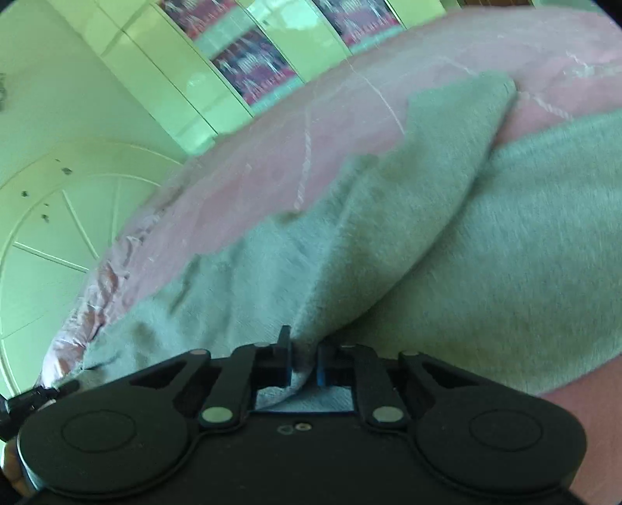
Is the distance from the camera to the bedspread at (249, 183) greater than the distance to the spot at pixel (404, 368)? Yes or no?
yes
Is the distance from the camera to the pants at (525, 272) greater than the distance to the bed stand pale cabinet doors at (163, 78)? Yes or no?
no
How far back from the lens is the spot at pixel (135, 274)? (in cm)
68.4 cm
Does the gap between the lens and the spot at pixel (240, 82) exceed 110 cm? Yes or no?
yes
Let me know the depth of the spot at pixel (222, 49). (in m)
1.439 m
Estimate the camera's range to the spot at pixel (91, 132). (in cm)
120.7 cm
